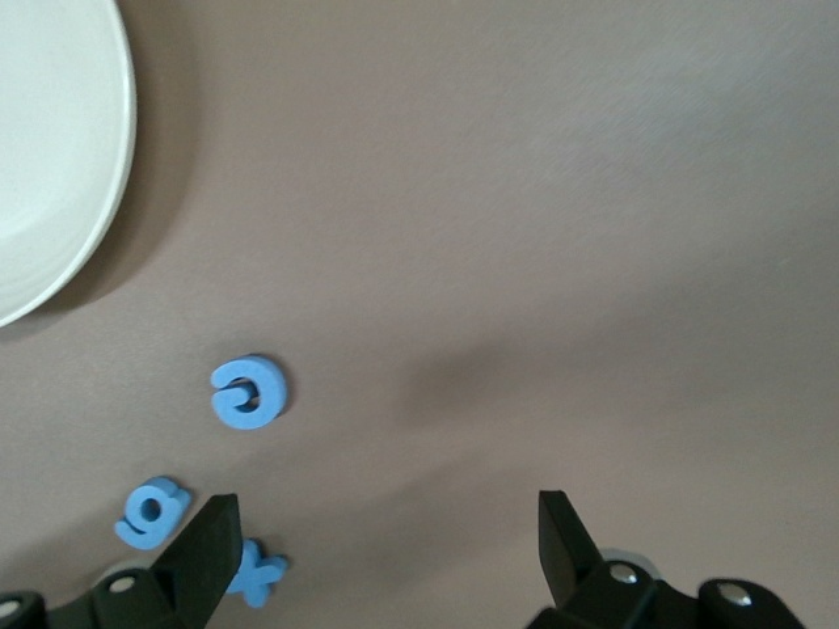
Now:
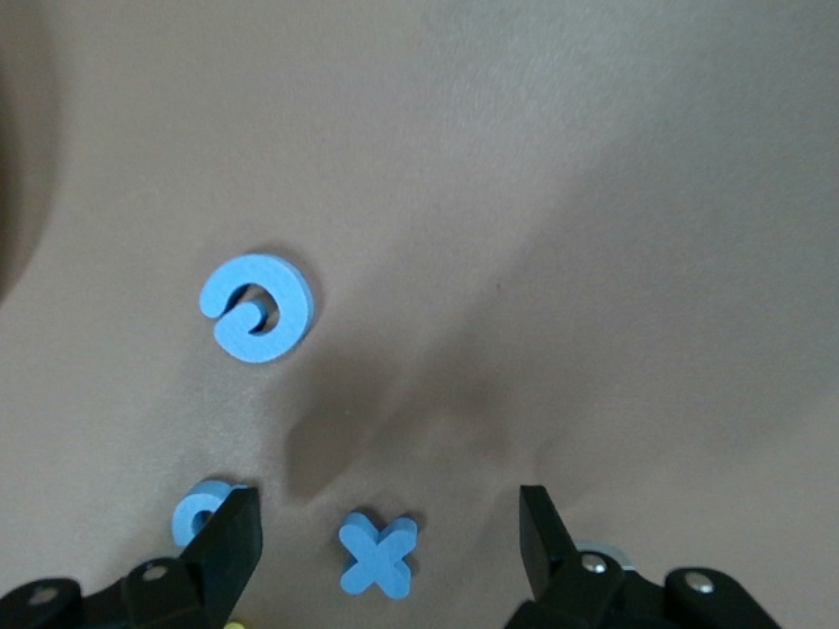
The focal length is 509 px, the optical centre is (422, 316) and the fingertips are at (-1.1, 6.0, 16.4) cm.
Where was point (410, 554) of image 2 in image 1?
[273, 583]
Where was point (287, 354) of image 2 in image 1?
[256, 429]
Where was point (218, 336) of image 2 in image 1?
[214, 400]
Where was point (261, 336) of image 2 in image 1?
[242, 412]
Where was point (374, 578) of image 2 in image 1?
[243, 588]
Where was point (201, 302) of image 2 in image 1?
[212, 377]
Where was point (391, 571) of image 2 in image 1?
[255, 589]
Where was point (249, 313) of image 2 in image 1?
[240, 395]
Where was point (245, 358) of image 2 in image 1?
[226, 421]
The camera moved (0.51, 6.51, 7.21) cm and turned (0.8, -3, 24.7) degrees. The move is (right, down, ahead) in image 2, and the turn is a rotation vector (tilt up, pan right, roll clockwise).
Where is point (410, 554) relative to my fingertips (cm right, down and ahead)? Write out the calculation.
Match in image 1: (273, 583)
Lens distortion: small
Corrected for the turn = (273, 583) rotated by (-0.8, 3, -24.7) degrees = (426, 622)
Shift in y = 622 − 554 = 68 px
Pixels from centre = 622 − 316 = 306 px
Depth = (focal length × move down − pixels from centre × move ahead) ÷ shift = (509 × 6.51 − 306 × 7.21) ÷ 68 = (3313.59 − 2206.26) ÷ 68 = 1107.33 ÷ 68 = 16.3 cm
Right of the camera = (x − centre x) × depth ÷ focal length = (410 − 422) × 16.3 ÷ 509 = -0.4 cm
Down from the camera = (y − centre y) × depth ÷ focal length = (554 − 316) × 16.3 ÷ 509 = 7.6 cm
From the fingertips = (right, down, depth) − fingertips = (-0.4, 7.6, 16.3) − (-1.1, 6.0, 16.4) = (0.7, 1.6, -0.1) cm
If I closed now, would that point be between the fingertips? maybe
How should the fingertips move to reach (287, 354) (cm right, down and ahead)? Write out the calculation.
Match in image 1: (256, 429)
Lens distortion: small
Corrected for the turn = (256, 429) rotated by (-0.8, 3, -24.7) degrees = (347, 488)
Shift in y = 488 − 354 = 134 px
Pixels from centre = 488 − 316 = 172 px
Depth = (focal length × move down − pixels from centre × move ahead) ÷ shift = (509 × 6.51 − 172 × 7.21) ÷ 134 = (3313.59 − 1240.12) ÷ 134 = 2073.47 ÷ 134 = 15.5 cm
Right of the camera = (x − centre x) × depth ÷ focal length = (287 − 422) × 15.5 ÷ 509 = -4.1 cm
Down from the camera = (y − centre y) × depth ÷ focal length = (354 − 316) × 15.5 ÷ 509 = 1.2 cm
From the fingertips = (right, down, depth) − fingertips = (-4.1, 1.2, 15.5) − (-1.1, 6.0, 16.4) = (-3.0, -4.8, -0.9) cm
If I closed now, would that point be between the fingertips? no
